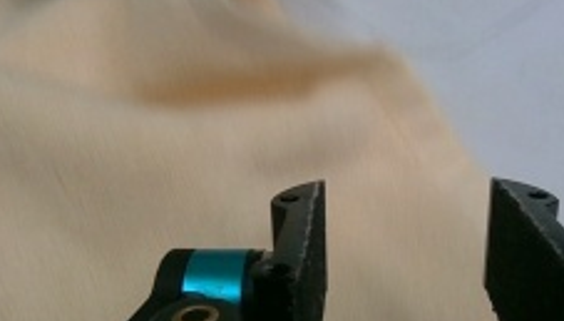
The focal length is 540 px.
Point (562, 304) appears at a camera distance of 6.9 centimeters.
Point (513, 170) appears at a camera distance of 17.2 centimeters.
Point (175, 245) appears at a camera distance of 18.0 centimeters.
